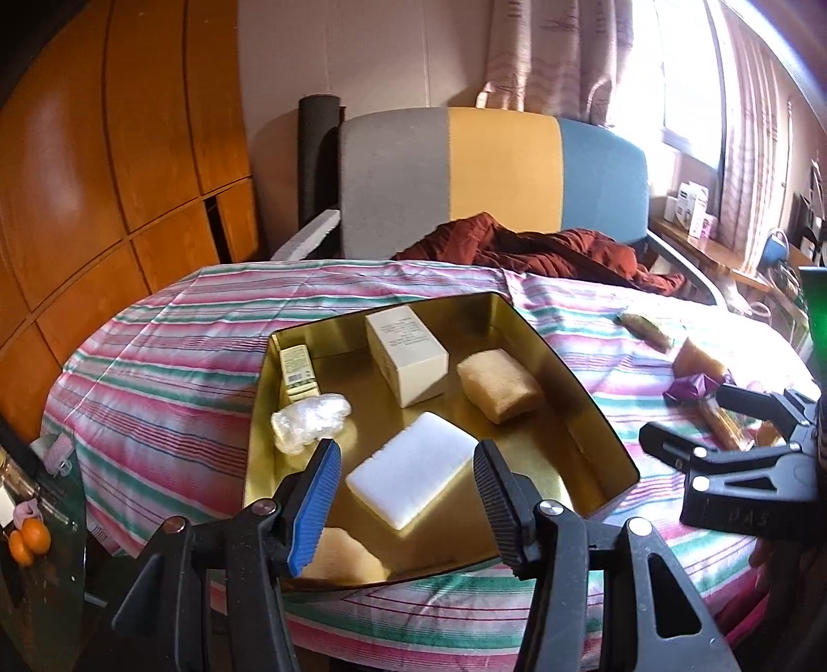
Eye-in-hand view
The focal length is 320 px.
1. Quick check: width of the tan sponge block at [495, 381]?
7.5 cm.
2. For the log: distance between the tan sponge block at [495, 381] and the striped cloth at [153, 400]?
43.4 cm.
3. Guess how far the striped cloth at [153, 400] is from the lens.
33.5 cm.
